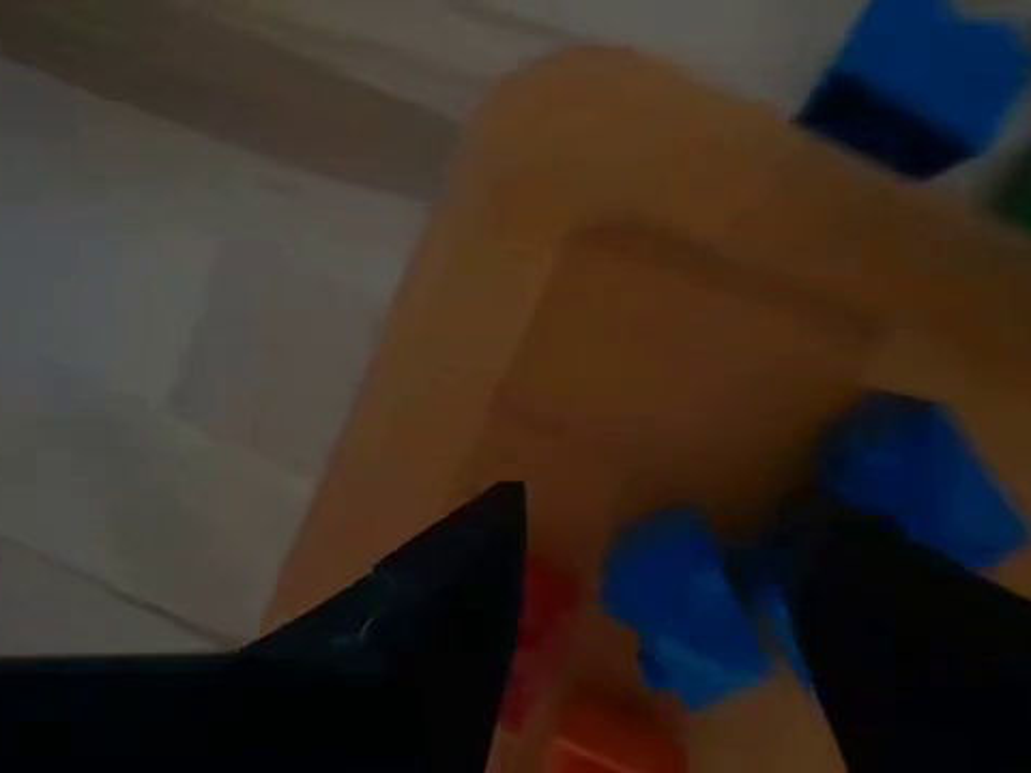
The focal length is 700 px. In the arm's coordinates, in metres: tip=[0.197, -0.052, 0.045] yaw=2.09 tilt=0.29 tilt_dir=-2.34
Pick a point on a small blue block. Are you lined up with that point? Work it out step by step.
Small blue block: at (684, 608)
Where the gripper would land: (656, 447)
Error right in the image ≈ 0.005 m
Error up in the image ≈ -0.026 m
Image right, in the arm's axes = (cos(yaw), sin(yaw)) = (cos(2.09), sin(2.09)) = (-0.496, 0.868)
Image up, in the arm's axes = (-sin(yaw), cos(yaw)) = (-0.868, -0.496)
Move = error right × image right + error up × image up = 0.005 × (-0.496, 0.868) + (-0.026) × (-0.868, -0.496) = (0.020, 0.017) m
Goal = tip + move = (0.197, -0.052) + (0.020, 0.017) = (0.217, -0.035) m
Distance to move = √(0.020² + 0.017²) = 0.026 m
Lined up (within 0.02 m)? 0.026 ≥ 0.02, so no
